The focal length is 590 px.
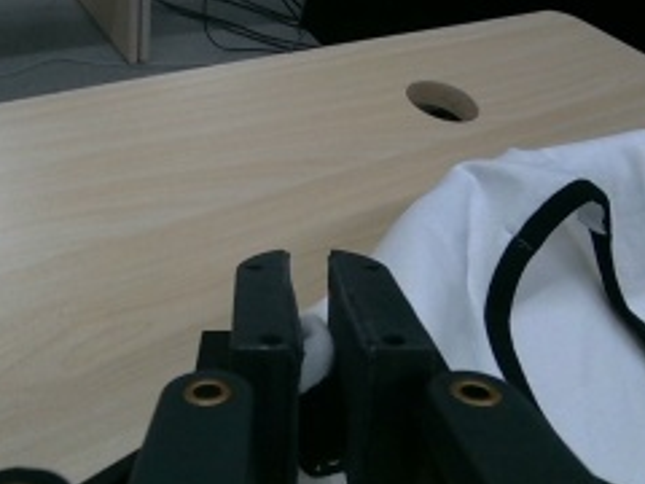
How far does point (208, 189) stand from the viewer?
28.4 centimetres

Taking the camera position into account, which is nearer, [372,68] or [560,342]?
[560,342]

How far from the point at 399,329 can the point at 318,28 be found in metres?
1.611

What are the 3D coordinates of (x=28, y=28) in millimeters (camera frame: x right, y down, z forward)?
(-854, -622, 1623)

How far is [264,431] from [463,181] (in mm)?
159

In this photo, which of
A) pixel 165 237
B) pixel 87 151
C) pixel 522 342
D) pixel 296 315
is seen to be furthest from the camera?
pixel 87 151

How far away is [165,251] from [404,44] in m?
0.287

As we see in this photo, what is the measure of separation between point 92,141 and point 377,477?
258mm

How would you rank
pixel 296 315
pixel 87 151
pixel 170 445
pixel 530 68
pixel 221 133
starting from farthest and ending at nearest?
1. pixel 530 68
2. pixel 221 133
3. pixel 87 151
4. pixel 296 315
5. pixel 170 445

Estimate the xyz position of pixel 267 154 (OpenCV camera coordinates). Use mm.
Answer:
(-30, -47, 315)

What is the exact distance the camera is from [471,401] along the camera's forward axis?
0.070 m

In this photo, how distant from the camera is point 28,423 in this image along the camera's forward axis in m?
0.181

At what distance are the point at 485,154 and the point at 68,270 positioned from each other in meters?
0.251

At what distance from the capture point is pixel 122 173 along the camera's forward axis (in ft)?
0.913

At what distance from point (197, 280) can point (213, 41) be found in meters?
1.634

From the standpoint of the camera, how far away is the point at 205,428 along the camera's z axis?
6.4 cm

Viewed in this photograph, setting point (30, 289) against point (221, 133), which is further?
point (221, 133)

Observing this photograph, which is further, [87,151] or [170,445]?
[87,151]

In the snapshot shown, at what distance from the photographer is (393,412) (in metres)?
0.080

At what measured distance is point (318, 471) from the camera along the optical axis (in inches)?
3.55

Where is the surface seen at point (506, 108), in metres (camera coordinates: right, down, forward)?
(0.123, -0.090, 0.413)

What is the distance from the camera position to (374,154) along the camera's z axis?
1.108 feet

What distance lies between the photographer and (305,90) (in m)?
0.373
